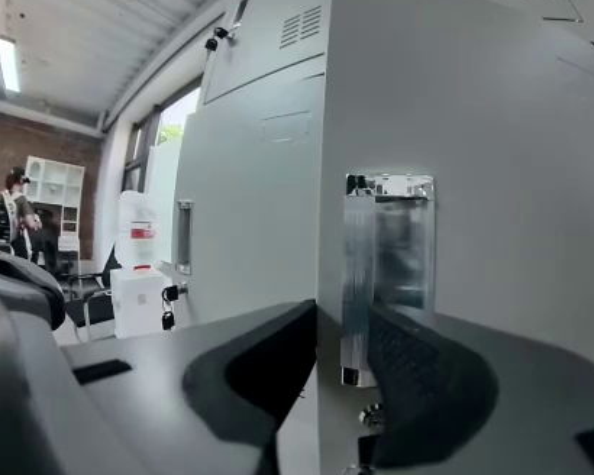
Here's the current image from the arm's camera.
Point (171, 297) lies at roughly 314 mm from the camera.
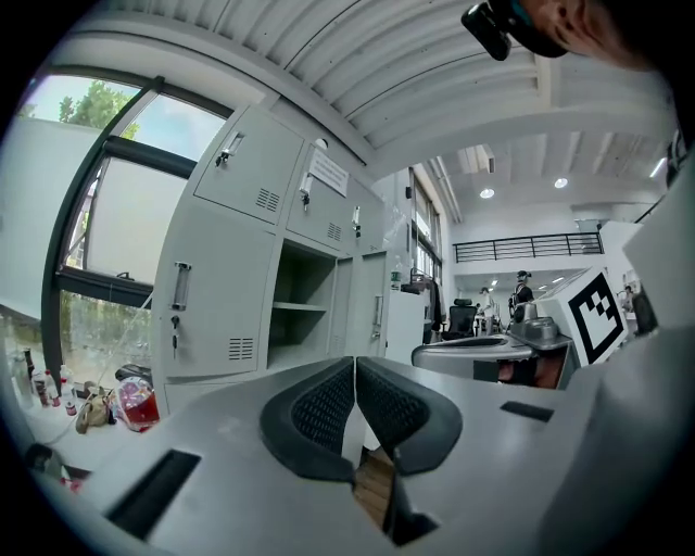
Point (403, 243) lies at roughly 1211 mm from the camera.
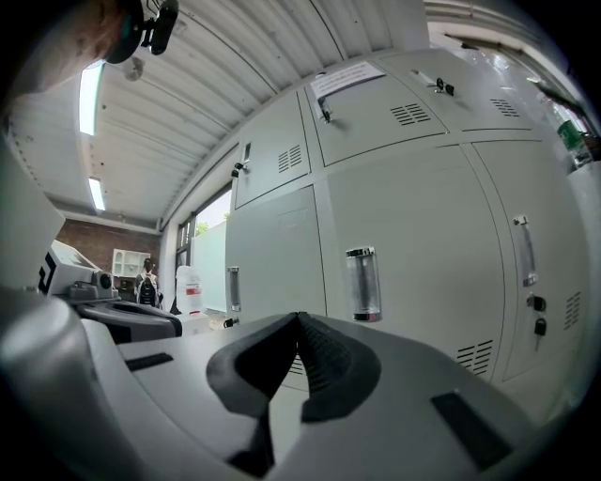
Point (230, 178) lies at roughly 1811 mm from the camera.
